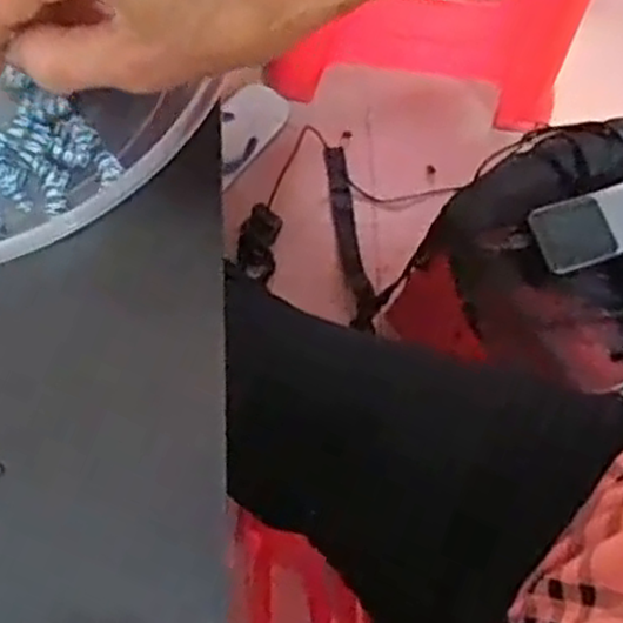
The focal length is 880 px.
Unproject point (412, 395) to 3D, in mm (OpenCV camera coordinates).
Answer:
(58, 50, 542)

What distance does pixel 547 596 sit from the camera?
0.406 metres

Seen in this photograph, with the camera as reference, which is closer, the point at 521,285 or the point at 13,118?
the point at 13,118

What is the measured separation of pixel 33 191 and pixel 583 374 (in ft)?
1.856

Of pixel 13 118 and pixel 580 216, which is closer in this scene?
pixel 13 118

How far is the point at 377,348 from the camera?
21.65 inches

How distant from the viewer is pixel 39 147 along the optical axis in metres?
0.310

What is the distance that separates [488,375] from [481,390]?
1.0 centimetres

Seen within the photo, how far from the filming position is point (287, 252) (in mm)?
1155

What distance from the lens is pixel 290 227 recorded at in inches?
45.49

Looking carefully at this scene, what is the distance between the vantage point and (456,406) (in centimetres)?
54.0

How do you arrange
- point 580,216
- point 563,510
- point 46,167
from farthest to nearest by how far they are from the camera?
point 580,216 → point 563,510 → point 46,167

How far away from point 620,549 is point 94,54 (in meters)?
0.279

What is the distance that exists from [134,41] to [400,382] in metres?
0.327

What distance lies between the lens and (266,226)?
1060mm

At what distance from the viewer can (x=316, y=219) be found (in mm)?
1157

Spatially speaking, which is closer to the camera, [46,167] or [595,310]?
[46,167]

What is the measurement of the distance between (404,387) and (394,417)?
2.0 cm

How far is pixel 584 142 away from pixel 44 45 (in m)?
0.603

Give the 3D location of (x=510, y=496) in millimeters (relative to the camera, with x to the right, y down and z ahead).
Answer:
(110, 104, 522)

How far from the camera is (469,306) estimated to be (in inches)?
30.35

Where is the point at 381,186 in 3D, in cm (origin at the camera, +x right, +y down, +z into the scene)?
(8.6, -16.2, 115.7)

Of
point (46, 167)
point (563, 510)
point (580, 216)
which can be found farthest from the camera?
point (580, 216)
